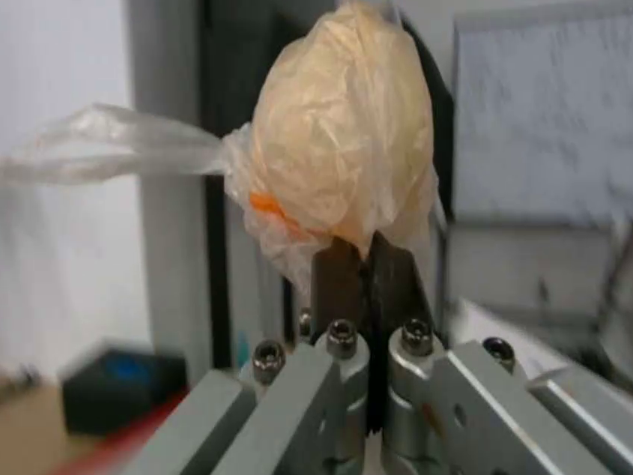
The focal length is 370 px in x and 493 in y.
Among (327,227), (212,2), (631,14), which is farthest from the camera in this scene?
(631,14)

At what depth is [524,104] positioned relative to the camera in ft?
7.437

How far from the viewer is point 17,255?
84.9cm

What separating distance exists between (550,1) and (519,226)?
1068mm

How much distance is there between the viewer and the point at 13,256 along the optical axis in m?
0.852

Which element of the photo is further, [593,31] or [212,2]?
[593,31]

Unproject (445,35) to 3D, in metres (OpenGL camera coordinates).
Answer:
(0.822, 0.963, -2.303)

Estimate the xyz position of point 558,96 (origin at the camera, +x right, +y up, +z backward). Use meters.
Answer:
(1.495, 0.654, -2.211)

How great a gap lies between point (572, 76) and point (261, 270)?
213.3cm

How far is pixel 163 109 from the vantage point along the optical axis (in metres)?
0.801

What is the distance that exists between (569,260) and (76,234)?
2.826m

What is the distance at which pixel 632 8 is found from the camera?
6.649 ft

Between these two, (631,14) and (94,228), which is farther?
(631,14)

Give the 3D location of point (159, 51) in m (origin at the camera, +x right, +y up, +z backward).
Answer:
(-0.332, 0.296, -0.780)

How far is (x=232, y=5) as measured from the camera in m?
0.804

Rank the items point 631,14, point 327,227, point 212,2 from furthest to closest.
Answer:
1. point 631,14
2. point 212,2
3. point 327,227

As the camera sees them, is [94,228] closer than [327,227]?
No

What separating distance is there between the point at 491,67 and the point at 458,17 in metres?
0.312

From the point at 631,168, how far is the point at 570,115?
44.4cm

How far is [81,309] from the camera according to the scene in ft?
2.706

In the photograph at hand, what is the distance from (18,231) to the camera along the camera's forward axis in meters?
0.839

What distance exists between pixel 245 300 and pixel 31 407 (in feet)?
1.811

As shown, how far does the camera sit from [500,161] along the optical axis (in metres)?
2.372
